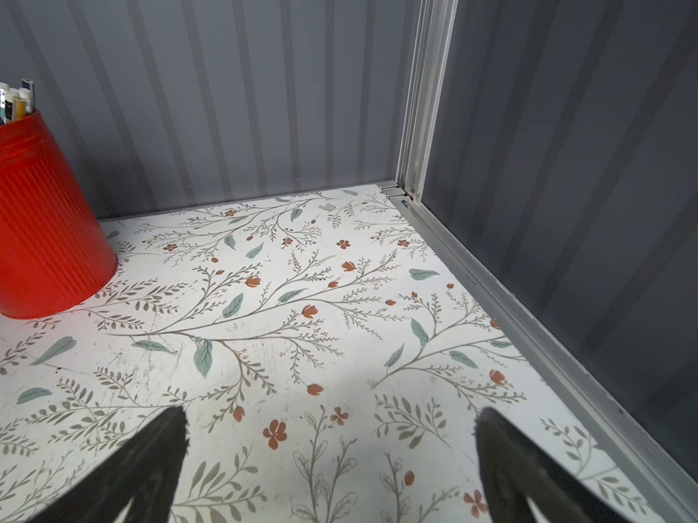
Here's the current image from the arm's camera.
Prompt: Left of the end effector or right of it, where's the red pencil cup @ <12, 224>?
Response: Left

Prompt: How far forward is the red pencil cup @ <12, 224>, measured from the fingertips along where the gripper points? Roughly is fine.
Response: 16 cm

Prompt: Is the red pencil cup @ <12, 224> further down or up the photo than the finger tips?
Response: Up

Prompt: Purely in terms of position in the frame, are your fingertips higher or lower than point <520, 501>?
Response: Higher

